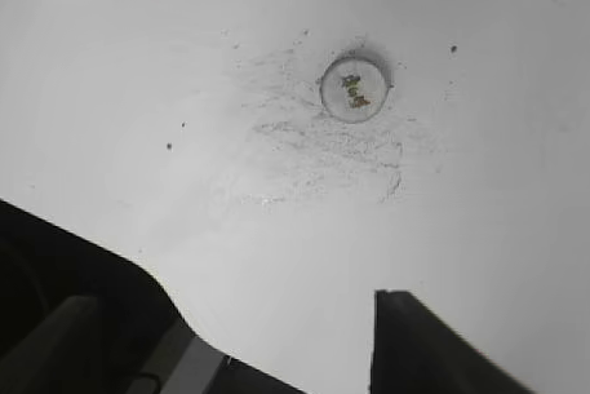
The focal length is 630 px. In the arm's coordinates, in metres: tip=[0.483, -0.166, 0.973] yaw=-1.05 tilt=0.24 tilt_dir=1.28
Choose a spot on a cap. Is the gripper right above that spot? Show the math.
Cap: pixel (354, 83)
Where the gripper would land: (297, 163)
Error right in the image ~ 0.025 m
Error up in the image ~ 0.038 m
Image right, in the arm's axes = (cos(yaw), sin(yaw)) = (cos(-1.05), sin(-1.05)) = (0.498, -0.867)
Image up, in the arm's axes = (-sin(yaw), cos(yaw)) = (0.867, 0.498)
Move = error right * image right + error up * image up = 0.025 * (0.498, -0.867) + 0.038 * (0.867, 0.498) = (0.045, -0.003) m
Target = tip + move = (0.483, -0.166) + (0.045, -0.003) = (0.528, -0.169) m
Distance to move = sqrt(0.045**2 + (-0.003)**2) = 0.045 m
Lined up (within 0.02 m)? 0.045 >= 0.02, so no
